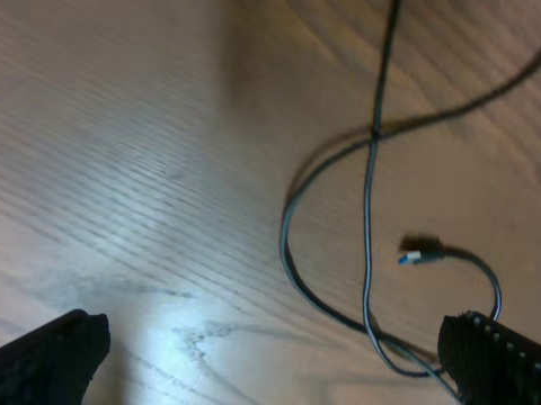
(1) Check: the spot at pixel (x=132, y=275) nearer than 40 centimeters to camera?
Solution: yes
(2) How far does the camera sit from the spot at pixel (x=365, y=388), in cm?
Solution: 30.0 centimeters, roughly.
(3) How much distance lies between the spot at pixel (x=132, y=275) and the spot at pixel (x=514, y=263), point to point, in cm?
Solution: About 28.6 centimeters apart.
